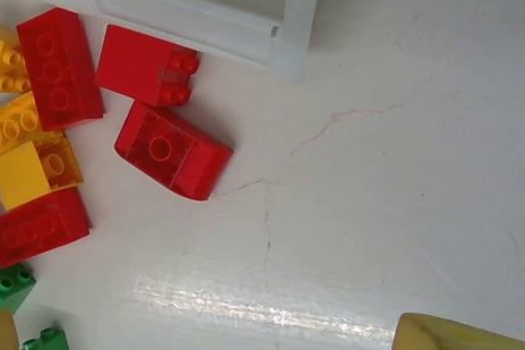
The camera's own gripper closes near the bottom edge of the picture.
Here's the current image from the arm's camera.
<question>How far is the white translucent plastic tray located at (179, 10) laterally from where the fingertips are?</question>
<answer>left 0.5 in</answer>
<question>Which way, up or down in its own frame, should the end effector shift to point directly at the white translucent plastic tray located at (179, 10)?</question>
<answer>up</answer>
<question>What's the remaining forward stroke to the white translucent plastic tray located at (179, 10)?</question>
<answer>5.5 in</answer>
